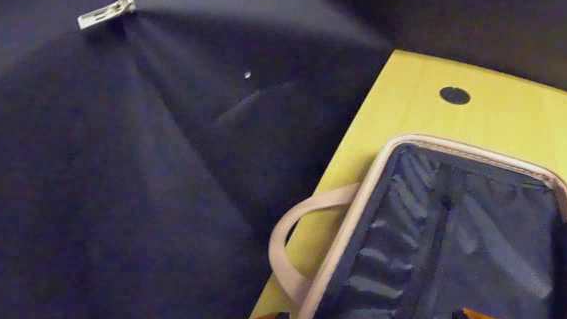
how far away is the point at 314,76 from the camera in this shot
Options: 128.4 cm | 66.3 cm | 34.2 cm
66.3 cm
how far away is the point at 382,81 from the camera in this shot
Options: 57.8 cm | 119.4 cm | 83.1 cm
57.8 cm
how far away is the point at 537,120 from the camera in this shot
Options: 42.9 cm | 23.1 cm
42.9 cm
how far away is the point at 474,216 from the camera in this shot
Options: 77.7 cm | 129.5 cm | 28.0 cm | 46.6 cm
28.0 cm
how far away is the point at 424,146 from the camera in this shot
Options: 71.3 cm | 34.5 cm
34.5 cm
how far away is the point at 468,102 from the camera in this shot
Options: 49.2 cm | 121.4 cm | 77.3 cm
49.2 cm
